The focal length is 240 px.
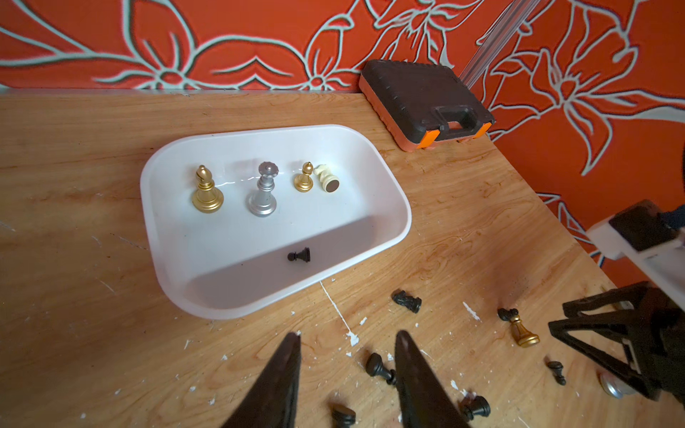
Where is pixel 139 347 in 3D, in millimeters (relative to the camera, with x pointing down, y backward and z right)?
(104, -189, -163)

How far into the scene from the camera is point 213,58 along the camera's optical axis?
0.344 m

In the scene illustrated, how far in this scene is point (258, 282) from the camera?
0.240m

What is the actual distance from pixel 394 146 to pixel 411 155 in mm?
37

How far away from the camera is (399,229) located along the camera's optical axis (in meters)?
0.273

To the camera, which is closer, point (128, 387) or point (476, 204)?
point (128, 387)

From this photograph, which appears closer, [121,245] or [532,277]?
[121,245]

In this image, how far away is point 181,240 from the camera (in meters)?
0.234

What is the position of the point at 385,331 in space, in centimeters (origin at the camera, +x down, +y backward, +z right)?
(12.9, -26.4, 4.3)

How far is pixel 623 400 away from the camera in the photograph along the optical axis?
0.334 meters

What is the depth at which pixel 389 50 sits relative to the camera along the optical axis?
1.614 feet

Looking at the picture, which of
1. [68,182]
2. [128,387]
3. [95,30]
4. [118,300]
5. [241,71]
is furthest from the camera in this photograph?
[241,71]

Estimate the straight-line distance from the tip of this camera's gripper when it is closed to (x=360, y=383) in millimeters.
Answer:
174

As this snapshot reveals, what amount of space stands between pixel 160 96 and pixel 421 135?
0.385m

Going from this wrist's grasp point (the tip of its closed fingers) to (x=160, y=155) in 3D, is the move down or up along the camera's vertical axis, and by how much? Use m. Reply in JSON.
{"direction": "up", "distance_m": 0.091}

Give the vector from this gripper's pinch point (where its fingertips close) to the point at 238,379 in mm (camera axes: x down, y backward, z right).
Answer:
(85, -105, -90)

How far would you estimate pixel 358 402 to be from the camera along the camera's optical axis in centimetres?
22.2

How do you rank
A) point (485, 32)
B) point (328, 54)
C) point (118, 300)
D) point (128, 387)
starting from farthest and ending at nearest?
point (485, 32) → point (328, 54) → point (118, 300) → point (128, 387)

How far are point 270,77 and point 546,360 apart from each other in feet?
1.868

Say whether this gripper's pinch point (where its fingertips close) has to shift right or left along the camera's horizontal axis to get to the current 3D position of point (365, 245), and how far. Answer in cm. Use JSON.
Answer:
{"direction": "right", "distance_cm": 2.4}

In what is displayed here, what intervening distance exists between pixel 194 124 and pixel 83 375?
25.4cm

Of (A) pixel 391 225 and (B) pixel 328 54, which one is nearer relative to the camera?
(A) pixel 391 225

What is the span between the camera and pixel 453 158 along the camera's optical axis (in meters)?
0.496

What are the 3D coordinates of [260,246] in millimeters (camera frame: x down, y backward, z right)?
(40, -260, -92)

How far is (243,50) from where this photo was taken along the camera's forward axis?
1.166ft

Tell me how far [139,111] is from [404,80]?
1.389ft

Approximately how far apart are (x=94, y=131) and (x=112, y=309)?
18.8 cm
